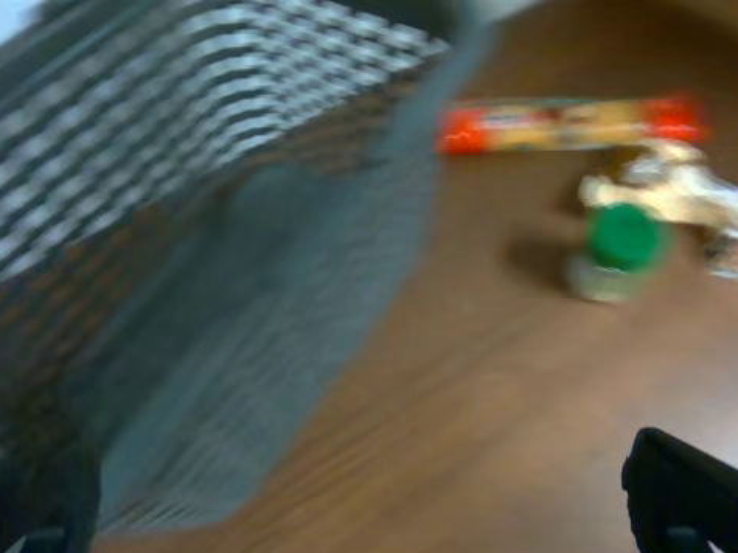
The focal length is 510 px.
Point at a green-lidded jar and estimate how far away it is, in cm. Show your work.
Pixel: (620, 255)
Endpoints: (598, 300), (639, 208)
Span in pixels = √((639 - 598)² + (300 - 208)²) = 101 px
True span ≈ 9.6 cm
Depth = focal length × true span / span in pixels = 510 × 9.6 / 101 = 48.5 cm
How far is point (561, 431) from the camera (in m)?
0.453
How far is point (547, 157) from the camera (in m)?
0.620
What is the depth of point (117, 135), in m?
0.441
